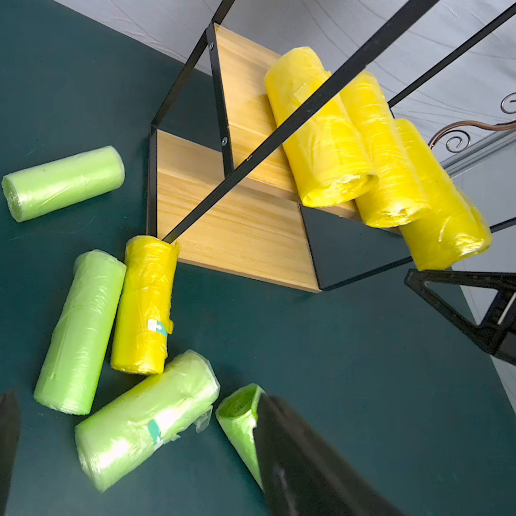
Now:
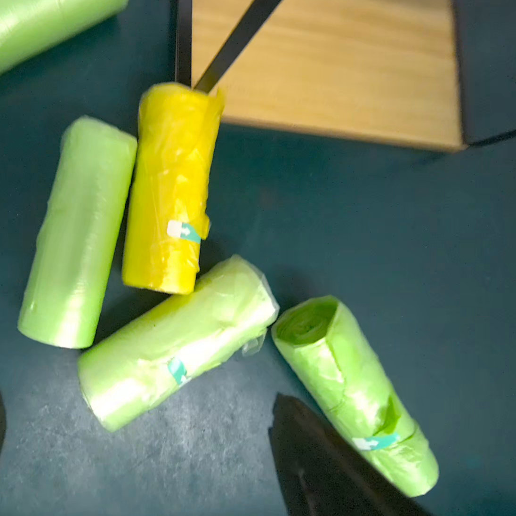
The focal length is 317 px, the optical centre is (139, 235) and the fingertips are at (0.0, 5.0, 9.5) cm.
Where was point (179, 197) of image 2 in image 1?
[155, 304]
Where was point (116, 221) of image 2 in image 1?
[110, 320]
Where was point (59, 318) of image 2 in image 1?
[70, 386]
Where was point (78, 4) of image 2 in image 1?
[95, 185]
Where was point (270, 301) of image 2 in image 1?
[214, 380]
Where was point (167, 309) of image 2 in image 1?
[145, 386]
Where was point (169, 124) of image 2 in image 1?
[148, 258]
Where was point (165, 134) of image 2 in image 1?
[145, 265]
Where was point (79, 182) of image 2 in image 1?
[90, 289]
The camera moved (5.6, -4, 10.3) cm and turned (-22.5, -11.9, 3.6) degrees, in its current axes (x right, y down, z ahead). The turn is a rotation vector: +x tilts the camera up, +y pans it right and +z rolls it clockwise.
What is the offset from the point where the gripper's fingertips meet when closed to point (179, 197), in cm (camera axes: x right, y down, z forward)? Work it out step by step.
Match in image 1: (155, 304)
Lens distortion: small
With the camera's turn undone = (155, 304) rotated by (22.5, 11.9, -3.6) degrees = (224, 174)
Disparity in x = 224 − 179 = 45 px
Pixels from centre = 224 − 139 = 85 px
Depth = (focal length × move right − pixels from centre × move ahead) ÷ disparity = (317 × 5.6 − 85 × 10.3) ÷ 45 = (1775.2 − 875.5) ÷ 45 = 899.7 ÷ 45 = 20.0 cm
Right of the camera = (x − centre x) × depth ÷ focal length = (179 − 139) × 20.0 ÷ 317 = 2.5 cm
Down from the camera = (y − centre y) × depth ÷ focal length = (197 − 235) × 20.0 ÷ 317 = -2.4 cm
Offset = (right, down, depth) − fingertips = (2.5, -2.4, 20.0) − (0.0, 5.0, 9.5) = (2.5, -7.4, 10.5) cm
Would closing now pinch that exact spot? no
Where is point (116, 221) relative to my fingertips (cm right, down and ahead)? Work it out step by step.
Match in image 1: (110, 320)
Lens distortion: small
With the camera's turn undone = (110, 320) rotated by (22.5, 11.9, -3.6) degrees = (178, 193)
Disparity in x = 178 − 116 = 62 px
Pixels from centre = 178 − 139 = 39 px
Depth = (focal length × move right − pixels from centre × move ahead) ÷ disparity = (317 × 5.6 − 39 × 10.3) ÷ 62 = (1775.2 − 401.7) ÷ 62 = 1373.5 ÷ 62 = 22.2 cm
Right of the camera = (x − centre x) × depth ÷ focal length = (116 − 139) × 22.2 ÷ 317 = -1.6 cm
Down from the camera = (y − centre y) × depth ÷ focal length = (221 − 235) × 22.2 ÷ 317 = -1.0 cm
Offset = (right, down, depth) − fingertips = (-1.6, -1.0, 22.2) − (0.0, 5.0, 9.5) = (-1.6, -6.0, 12.7) cm
Would closing now pinch that exact spot? no
